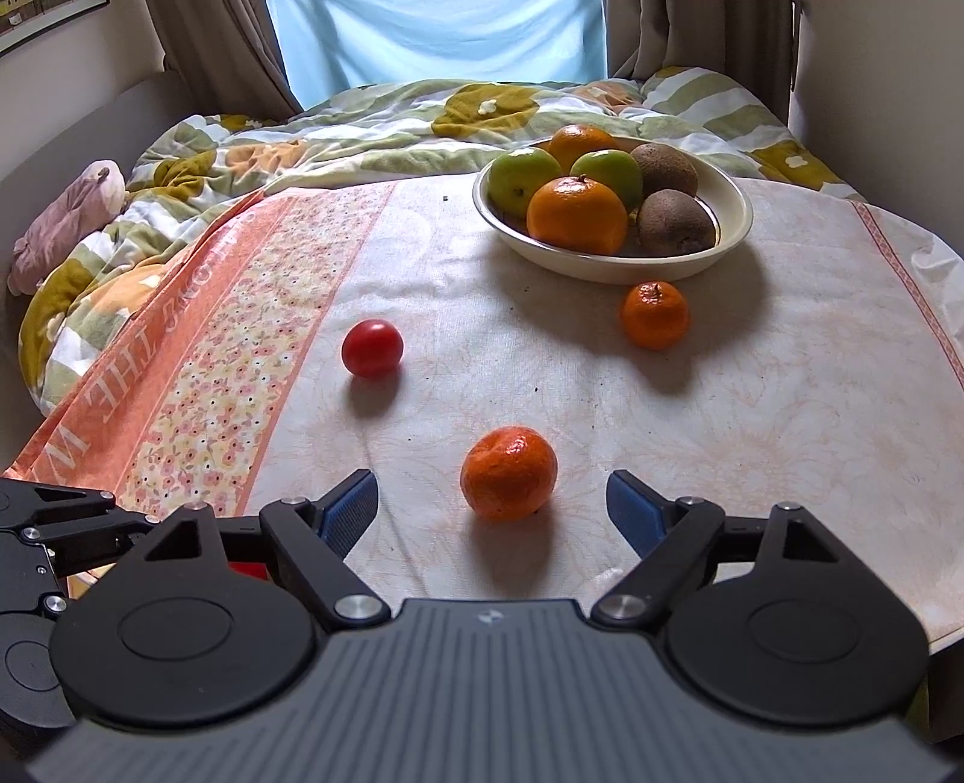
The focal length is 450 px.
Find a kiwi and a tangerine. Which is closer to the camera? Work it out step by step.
Kiwi: at (674, 224), depth: about 24.4 cm
Tangerine: at (510, 471), depth: about 16.6 cm
Compare the depths: 16.6 < 24.4
Answer: tangerine
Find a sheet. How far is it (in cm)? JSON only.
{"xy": [814, 382], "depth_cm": 20.6}
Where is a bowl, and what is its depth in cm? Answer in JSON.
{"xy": [721, 197], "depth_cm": 29.5}
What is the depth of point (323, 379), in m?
0.25
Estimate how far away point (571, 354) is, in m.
0.24
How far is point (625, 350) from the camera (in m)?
0.24
